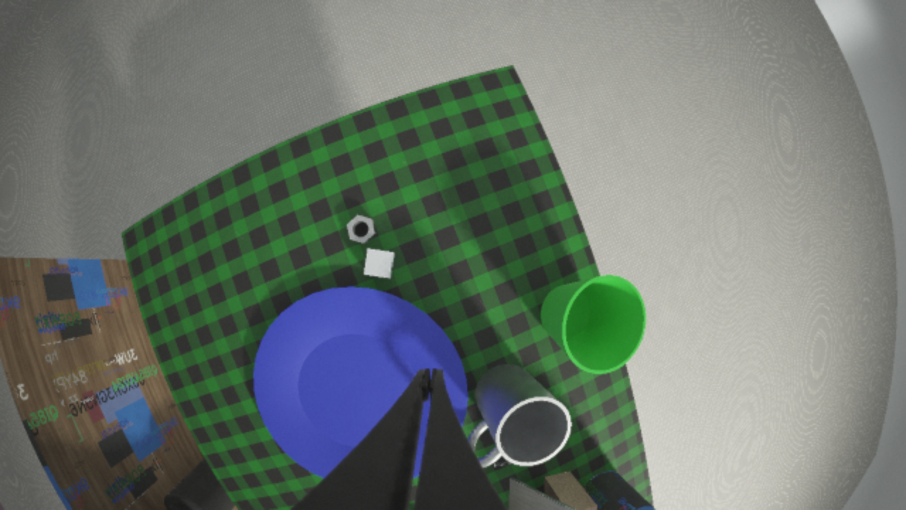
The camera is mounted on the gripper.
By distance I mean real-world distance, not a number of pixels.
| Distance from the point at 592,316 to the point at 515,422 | 0.146 metres |
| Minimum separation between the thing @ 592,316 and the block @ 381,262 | 0.160 metres |
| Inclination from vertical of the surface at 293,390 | 74° |
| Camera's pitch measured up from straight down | 7° |
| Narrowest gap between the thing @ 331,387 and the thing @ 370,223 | 0.044 metres |
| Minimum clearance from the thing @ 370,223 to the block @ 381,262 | 0.008 metres |
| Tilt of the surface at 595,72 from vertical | 90° |
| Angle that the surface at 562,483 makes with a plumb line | 0° |
